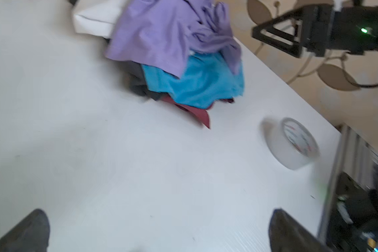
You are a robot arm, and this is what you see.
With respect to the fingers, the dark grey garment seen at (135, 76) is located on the left.
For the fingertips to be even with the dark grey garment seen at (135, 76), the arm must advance 12.5 in.
